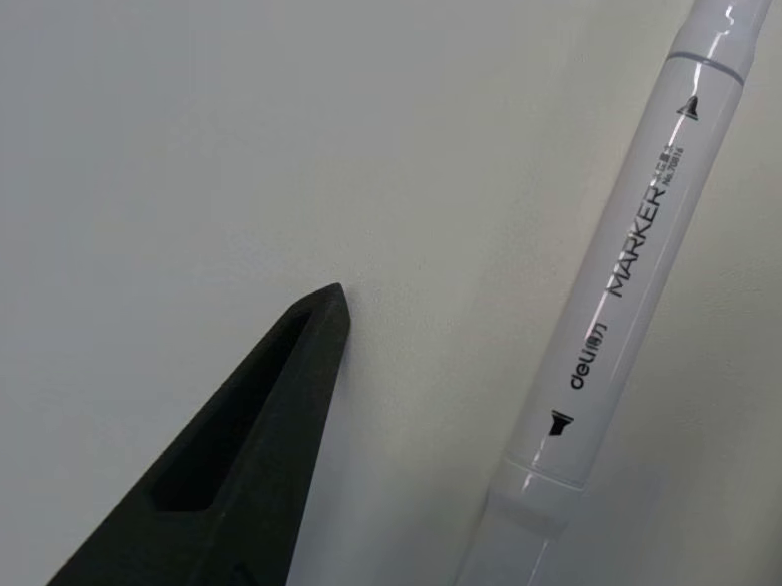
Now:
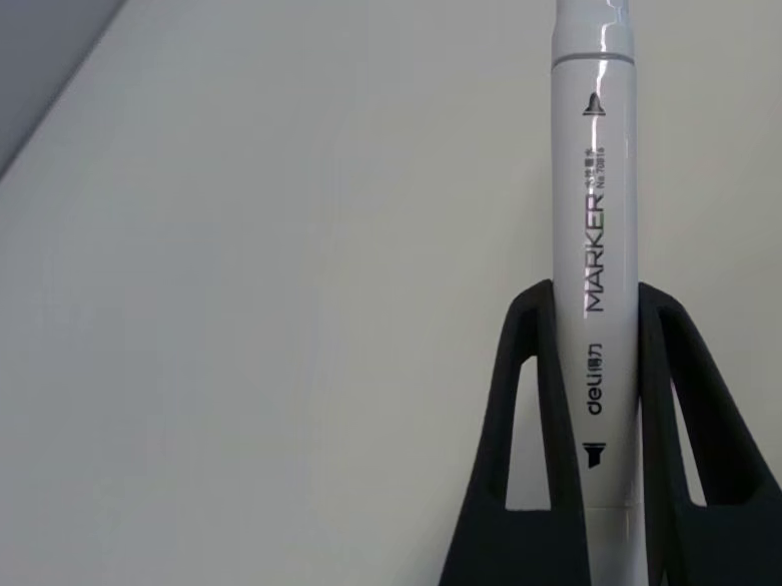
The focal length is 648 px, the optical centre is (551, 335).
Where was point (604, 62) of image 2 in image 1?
moved
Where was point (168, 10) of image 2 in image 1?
out of view
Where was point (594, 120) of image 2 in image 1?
moved
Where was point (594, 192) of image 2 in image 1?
moved
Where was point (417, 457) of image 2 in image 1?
[510, 228]
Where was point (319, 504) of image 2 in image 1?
[366, 292]
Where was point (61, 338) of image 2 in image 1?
out of view
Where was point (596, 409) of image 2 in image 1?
moved
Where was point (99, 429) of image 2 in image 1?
[41, 180]
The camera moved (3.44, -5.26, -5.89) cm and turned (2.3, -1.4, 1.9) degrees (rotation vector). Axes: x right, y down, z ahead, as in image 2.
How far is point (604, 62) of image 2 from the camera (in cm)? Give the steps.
Same point in image 1: it moved, so can't triangulate
Estimated depth ≈ 11.0 cm
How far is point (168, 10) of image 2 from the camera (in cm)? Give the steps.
Same point in image 1: out of view, so can't triangulate
Estimated depth ≈ 21.7 cm
